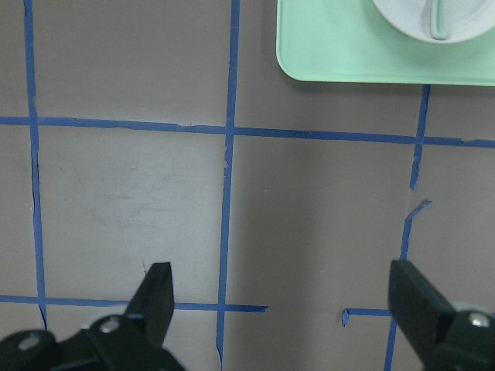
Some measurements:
What's the sideways correction so the jaws line up with the plate at pixel column 469, row 18? Answer in a sentence.
To be in line with the plate at pixel column 469, row 18, the fingertips should slide 0.233 meters right.
Would moving the gripper 0.5 meters in its pointing direction leave it still before the plate at pixel column 469, row 18?
no
wrist view, how much up or down to line the jaws with the plate at pixel column 469, row 18? Answer in a sentence.
The gripper's vertical error to the plate at pixel column 469, row 18, expressed in its own frame, is 0.173 meters up.
